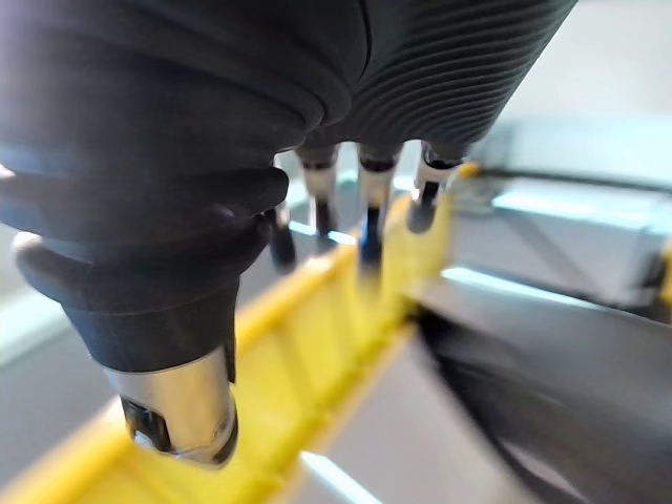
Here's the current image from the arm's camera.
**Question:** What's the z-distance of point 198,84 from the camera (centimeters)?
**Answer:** around 4.4 cm

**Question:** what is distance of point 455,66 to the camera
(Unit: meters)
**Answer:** around 0.074 m

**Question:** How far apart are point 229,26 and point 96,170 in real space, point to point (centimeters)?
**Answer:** around 2.7 cm

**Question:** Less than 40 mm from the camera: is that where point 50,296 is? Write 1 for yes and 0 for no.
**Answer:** 0

